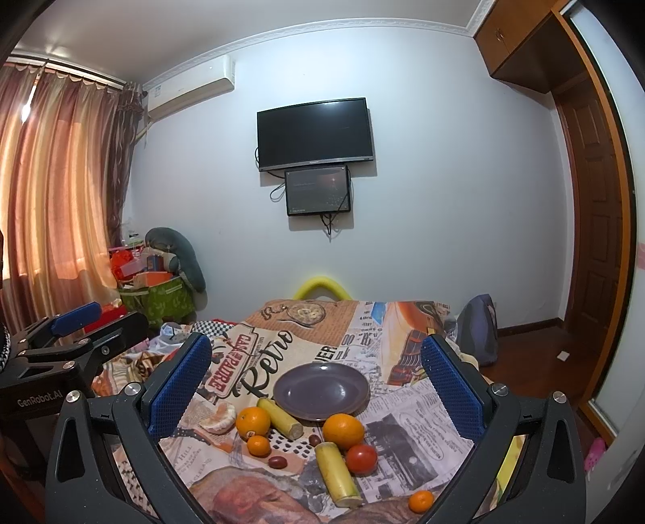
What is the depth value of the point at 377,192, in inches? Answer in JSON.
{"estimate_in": 58.0}

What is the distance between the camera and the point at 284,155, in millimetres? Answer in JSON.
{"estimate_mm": 1447}

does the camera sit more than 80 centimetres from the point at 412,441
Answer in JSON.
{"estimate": false}

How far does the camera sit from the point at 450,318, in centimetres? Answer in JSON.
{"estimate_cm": 83.2}

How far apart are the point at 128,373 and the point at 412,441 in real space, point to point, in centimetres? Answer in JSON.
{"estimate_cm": 81.0}

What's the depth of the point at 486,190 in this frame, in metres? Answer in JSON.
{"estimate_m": 1.335}

